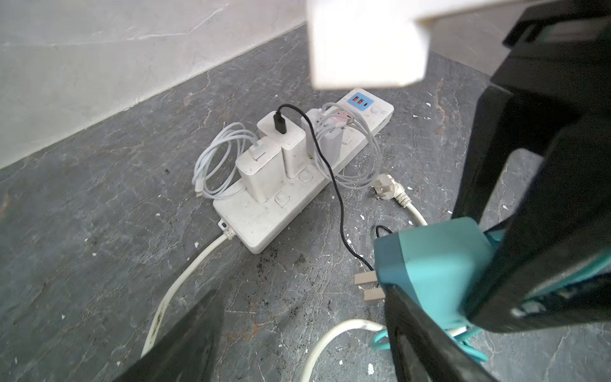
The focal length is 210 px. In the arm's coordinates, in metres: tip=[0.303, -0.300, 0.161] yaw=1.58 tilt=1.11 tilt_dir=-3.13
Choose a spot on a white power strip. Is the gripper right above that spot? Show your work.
White power strip: pixel (257, 220)
Spot straight below the gripper: (305, 331)
Offset right in the image ≈ -0.054 m
Offset up in the image ≈ 0.097 m
Image right, in the arm's axes = (cos(yaw), sin(yaw)) = (cos(1.58), sin(1.58)) = (-0.009, 1.000)
Image up, in the arm's axes = (-sin(yaw), cos(yaw)) = (-1.000, -0.009)
Move = offset right · image right + offset up · image up = -0.054 · (-0.009, 1.000) + 0.097 · (-1.000, -0.009) = (-0.097, -0.055) m
Goal = tip + move = (0.303, -0.300) + (-0.097, -0.055) = (0.206, -0.355) m
Distance to move = √((-0.097)² + (-0.055)²) = 0.112 m
Lined up (within 0.02 m)? 0.112 ≥ 0.02, so no
